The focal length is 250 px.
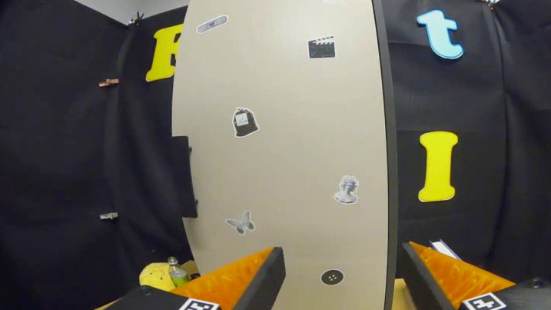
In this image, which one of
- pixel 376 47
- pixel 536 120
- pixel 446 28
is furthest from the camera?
pixel 446 28

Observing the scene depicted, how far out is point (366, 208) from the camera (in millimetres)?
378

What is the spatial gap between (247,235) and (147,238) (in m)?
0.928

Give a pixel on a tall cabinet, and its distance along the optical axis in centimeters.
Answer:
(285,148), 38.2 centimeters

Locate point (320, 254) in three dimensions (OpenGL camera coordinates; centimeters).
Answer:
(6.5, -19.1, -38.8)

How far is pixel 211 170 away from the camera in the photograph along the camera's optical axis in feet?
1.300

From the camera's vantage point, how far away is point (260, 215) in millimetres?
393

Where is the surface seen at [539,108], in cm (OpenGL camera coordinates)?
(95.0, 18.9, -52.1)

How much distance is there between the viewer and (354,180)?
1.237 feet

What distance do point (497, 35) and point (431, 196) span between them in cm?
92.6

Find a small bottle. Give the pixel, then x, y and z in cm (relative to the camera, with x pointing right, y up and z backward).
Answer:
(177, 271), at (-32.6, -39.9, -65.0)

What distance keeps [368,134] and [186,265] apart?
992 millimetres

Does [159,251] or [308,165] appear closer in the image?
[308,165]

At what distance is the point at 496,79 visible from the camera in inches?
28.06

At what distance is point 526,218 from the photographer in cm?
58.6

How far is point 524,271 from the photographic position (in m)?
0.526

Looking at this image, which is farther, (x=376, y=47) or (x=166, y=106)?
(x=166, y=106)

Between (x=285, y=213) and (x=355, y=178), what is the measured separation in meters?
0.127

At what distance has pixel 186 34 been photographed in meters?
0.390

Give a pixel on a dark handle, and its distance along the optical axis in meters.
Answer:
(184, 176), 0.388 meters
